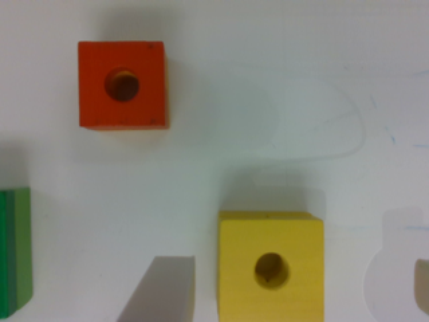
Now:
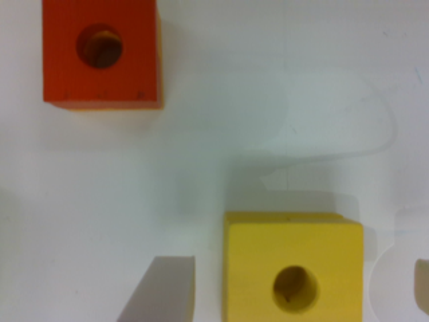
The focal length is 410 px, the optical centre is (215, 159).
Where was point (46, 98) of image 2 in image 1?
[81, 124]
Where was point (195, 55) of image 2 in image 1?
[195, 86]
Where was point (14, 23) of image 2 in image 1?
[51, 61]
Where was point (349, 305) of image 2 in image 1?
[313, 283]
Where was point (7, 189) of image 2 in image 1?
[46, 193]
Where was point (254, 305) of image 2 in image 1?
[239, 282]
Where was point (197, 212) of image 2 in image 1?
[197, 211]
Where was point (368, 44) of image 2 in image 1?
[334, 76]
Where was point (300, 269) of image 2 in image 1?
[277, 255]
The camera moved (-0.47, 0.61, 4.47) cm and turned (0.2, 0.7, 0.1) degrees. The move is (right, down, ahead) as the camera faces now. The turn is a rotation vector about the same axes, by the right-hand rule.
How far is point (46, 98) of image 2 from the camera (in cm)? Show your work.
Match in image 1: (81, 124)
Lens distortion: small
Corrected for the turn = (81, 124) rotated by (-0.2, -0.7, -0.1) degrees = (75, 126)
Shift in x = 75 - 46 = 29 px
Pixels from centre = 75 - 215 = -140 px
Depth = (focal length * move right - pixels from centre * move ahead) / shift = (410 * (-0.47) - (-140) * 4.47) / 29 = (-192.7 - (-625.8)) / 29 = 433.1 / 29 = 14.9 cm
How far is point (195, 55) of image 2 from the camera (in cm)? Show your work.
Match in image 1: (195, 86)
Lens distortion: small
Corrected for the turn = (195, 86) rotated by (-0.2, -0.7, -0.1) degrees = (190, 87)
Shift in y = 87 - 55 = 32 px
Pixels from centre = 87 - 159 = -72 px
Depth = (focal length * move down - pixels from centre * move ahead) / shift = (410 * 0.61 - (-72) * 4.47) / 32 = (250.1 - (-321.84)) / 32 = 571.94 / 32 = 17.9 cm
